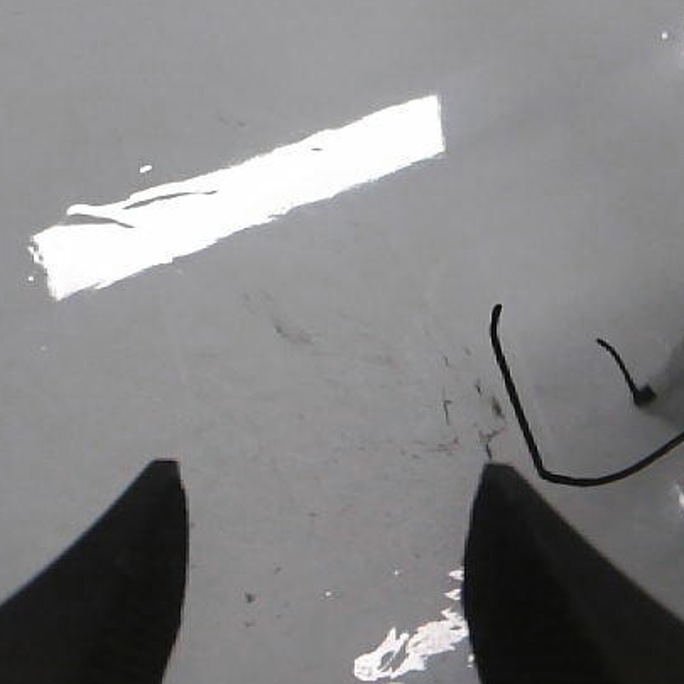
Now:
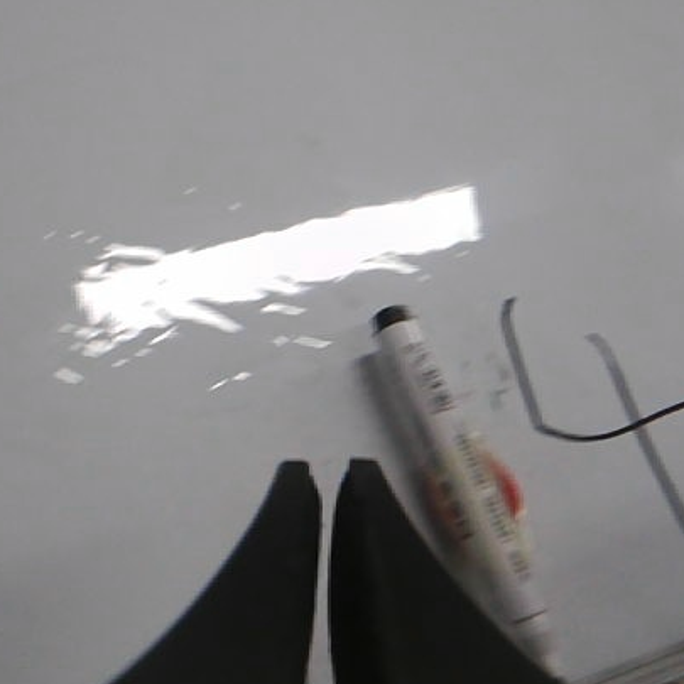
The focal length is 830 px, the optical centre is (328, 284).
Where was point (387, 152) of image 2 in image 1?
[327, 131]
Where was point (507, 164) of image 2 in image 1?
[478, 130]
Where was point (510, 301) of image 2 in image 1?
[497, 308]
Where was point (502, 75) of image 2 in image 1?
[463, 12]
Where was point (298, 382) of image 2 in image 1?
[236, 457]
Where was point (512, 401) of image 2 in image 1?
[509, 444]
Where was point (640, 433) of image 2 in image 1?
[665, 463]
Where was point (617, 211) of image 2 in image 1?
[615, 178]
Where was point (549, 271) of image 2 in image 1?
[540, 265]
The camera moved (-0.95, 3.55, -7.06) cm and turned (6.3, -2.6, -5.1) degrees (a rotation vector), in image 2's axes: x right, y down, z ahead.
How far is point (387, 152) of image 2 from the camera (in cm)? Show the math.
In image 1: (327, 131)
Lens distortion: small
Corrected for the turn = (327, 131) rotated by (-6.3, 2.6, 5.1) degrees = (374, 226)
Disparity in y = 226 − 152 = 74 px
Pixels from centre = 226 − 284 = -58 px
Depth = (focal length × move down − pixels from centre × move ahead) / disparity = (830 × 3.55 − (-58) × (-7.06)) / 74 = (2946.5 − 409.48) / 74 = 2537.02 / 74 = 34.3 cm
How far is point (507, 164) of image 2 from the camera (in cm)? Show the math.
In image 1: (478, 130)
Lens distortion: small
Corrected for the turn = (478, 130) rotated by (-6.3, 2.6, 5.1) degrees = (524, 237)
Disparity in y = 237 − 164 = 73 px
Pixels from centre = 237 − 284 = -47 px
Depth = (focal length × move down − pixels from centre × move ahead) / disparity = (830 × 3.55 − (-47) × (-7.06)) / 73 = (2946.5 − 331.82) / 73 = 2614.68 / 73 = 35.8 cm
